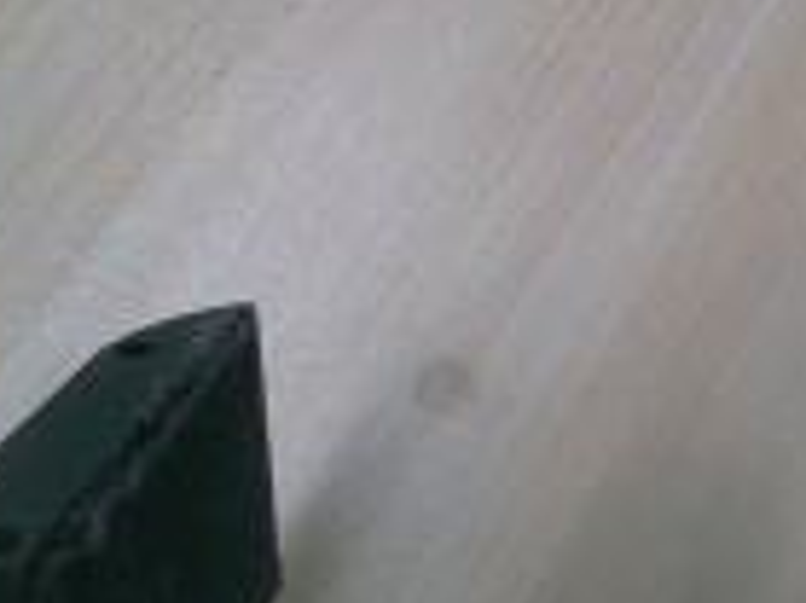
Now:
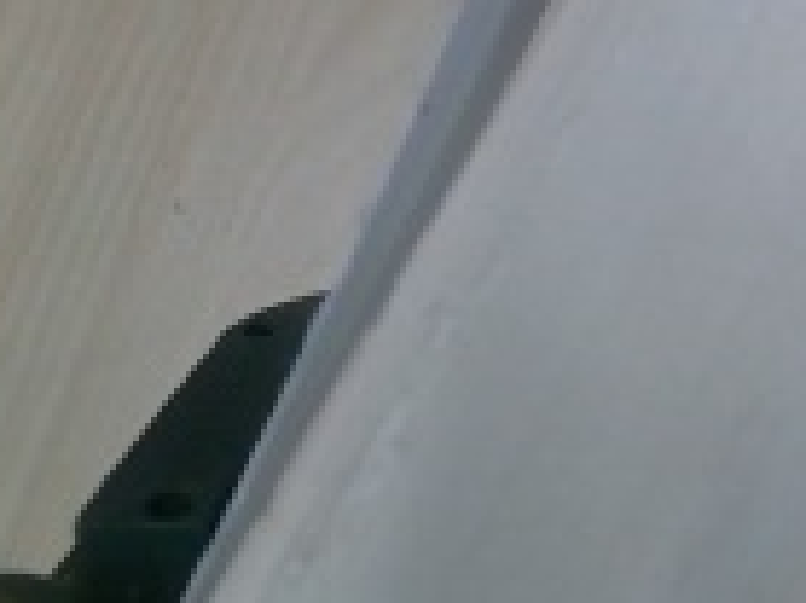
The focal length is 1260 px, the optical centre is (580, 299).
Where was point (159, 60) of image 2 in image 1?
out of view
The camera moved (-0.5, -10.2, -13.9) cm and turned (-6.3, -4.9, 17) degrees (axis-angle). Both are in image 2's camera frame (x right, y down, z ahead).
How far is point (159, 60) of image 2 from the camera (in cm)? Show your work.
In image 1: out of view, so can't triangulate
Depth by eye ≈ 31.6 cm
